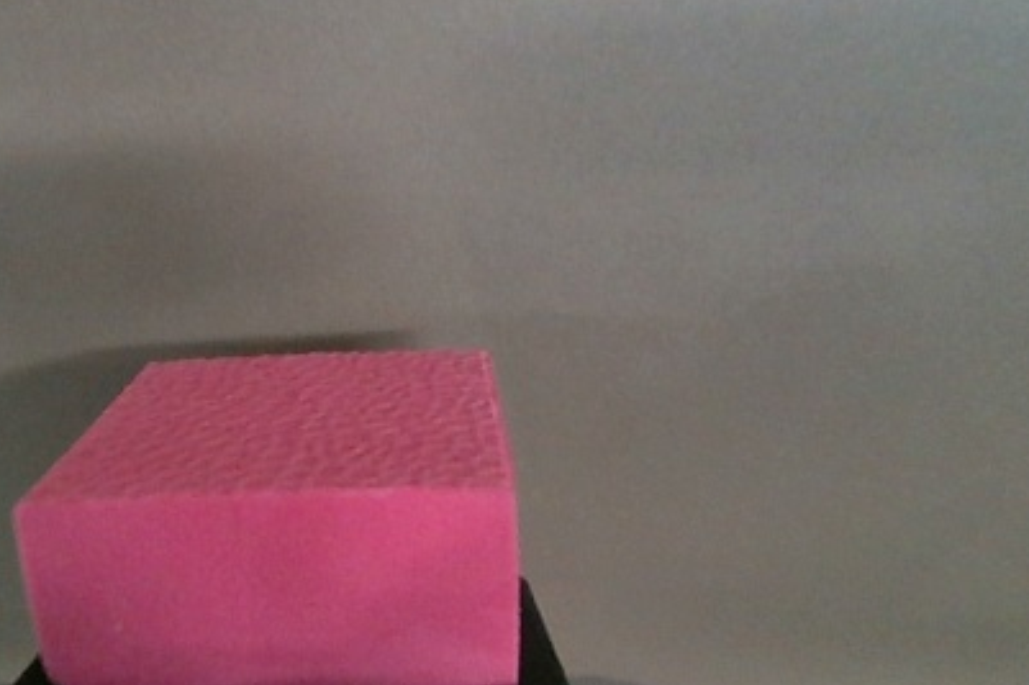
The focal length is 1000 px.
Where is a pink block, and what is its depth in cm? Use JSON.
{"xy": [270, 552], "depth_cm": 10.9}
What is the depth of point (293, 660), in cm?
11.2
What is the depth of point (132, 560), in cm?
11.0
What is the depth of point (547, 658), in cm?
13.0
